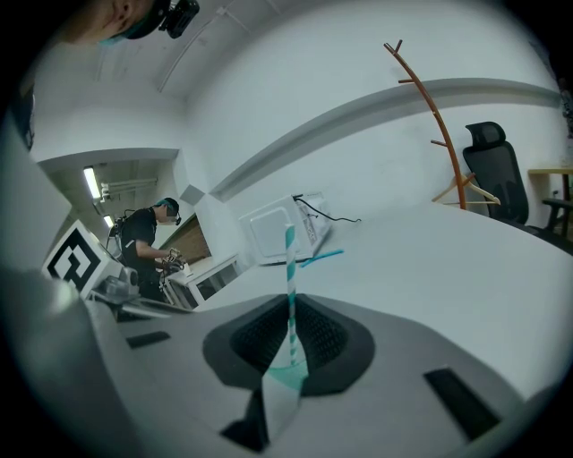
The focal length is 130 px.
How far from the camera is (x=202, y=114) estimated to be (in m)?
1.11

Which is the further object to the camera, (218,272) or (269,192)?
(218,272)

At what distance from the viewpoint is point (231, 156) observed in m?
1.08

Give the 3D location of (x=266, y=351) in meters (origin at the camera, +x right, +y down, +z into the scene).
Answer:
(-0.015, 0.080, 0.069)

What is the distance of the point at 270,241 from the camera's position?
1.775 feet

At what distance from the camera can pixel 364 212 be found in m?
0.86

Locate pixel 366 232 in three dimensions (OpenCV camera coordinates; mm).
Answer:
(358, 18, 576)

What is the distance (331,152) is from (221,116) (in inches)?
43.95

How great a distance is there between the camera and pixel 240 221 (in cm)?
58.7

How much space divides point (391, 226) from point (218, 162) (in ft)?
4.80

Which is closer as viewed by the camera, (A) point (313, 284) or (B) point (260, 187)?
(A) point (313, 284)

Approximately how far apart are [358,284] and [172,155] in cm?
209.6

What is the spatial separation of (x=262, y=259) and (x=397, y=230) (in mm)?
584

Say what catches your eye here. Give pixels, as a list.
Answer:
- teal-and-white striped straw (289, 268)

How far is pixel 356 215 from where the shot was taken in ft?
2.90

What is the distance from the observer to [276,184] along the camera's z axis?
3.665 ft

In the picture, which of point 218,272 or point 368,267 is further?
point 218,272

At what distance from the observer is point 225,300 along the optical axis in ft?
1.33
